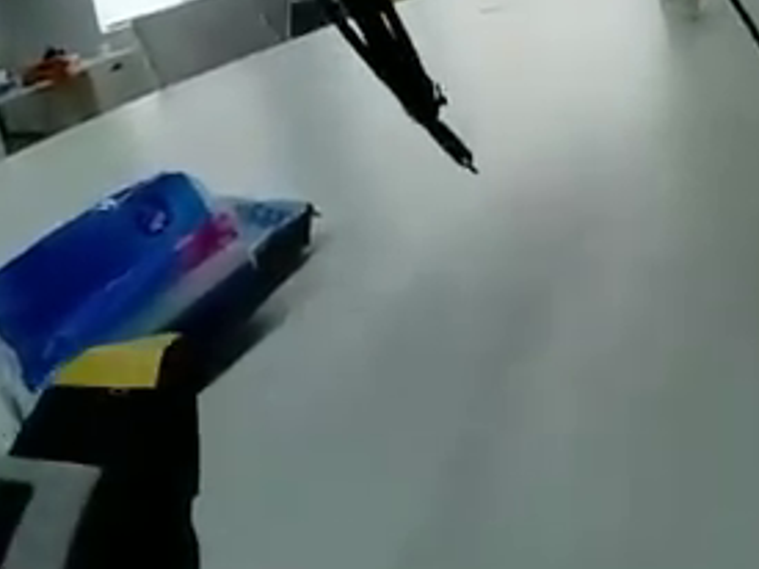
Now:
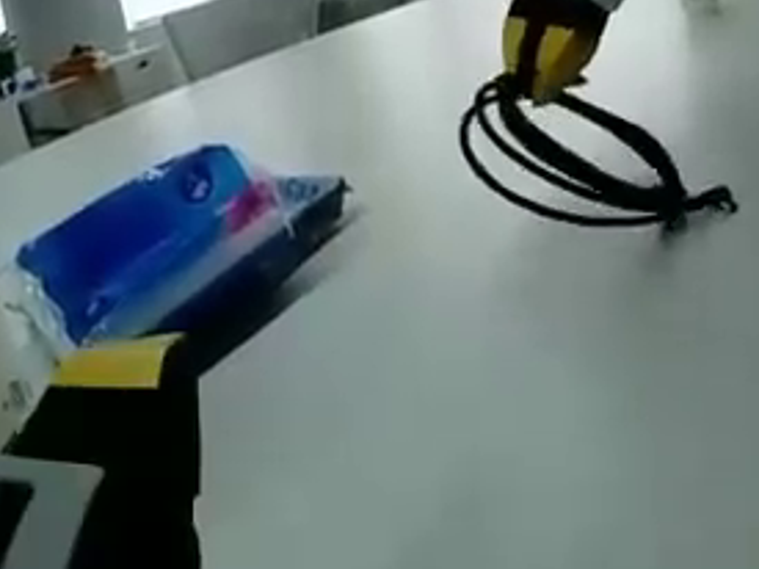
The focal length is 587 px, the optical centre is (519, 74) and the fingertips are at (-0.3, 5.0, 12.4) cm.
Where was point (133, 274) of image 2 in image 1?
[89, 314]
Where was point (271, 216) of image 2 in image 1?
[234, 249]
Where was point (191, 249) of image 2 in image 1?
[150, 286]
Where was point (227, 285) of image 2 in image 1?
[190, 323]
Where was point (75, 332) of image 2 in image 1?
[32, 378]
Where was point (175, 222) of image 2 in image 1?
[132, 257]
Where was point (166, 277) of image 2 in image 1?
[126, 316]
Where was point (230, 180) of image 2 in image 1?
[189, 211]
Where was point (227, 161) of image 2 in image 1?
[185, 191]
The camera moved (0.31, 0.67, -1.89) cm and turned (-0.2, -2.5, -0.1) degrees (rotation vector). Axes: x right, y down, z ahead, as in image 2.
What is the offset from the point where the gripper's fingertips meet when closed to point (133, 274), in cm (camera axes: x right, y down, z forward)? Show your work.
In image 1: (89, 314)
Lens distortion: too large to triangulate
Estimated depth ~ 21.3 cm
Right of the camera ~ -17.5 cm
Down from the camera ~ 9.1 cm
From the fingertips = (right, down, depth) - fingertips = (-17.5, 9.1, 21.3) - (-0.3, 5.0, 12.4) = (-17.2, 4.1, 8.9) cm
Between the fingers? no
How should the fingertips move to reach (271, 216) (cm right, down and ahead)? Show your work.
In image 1: (234, 249)
Lens distortion: too large to triangulate
Estimated depth ~ 27.4 cm
Right of the camera ~ -12.6 cm
Down from the camera ~ 7.2 cm
From the fingertips = (right, down, depth) - fingertips = (-12.6, 7.2, 27.4) - (-0.3, 5.0, 12.4) = (-12.3, 2.2, 15.0) cm
Between the fingers? no
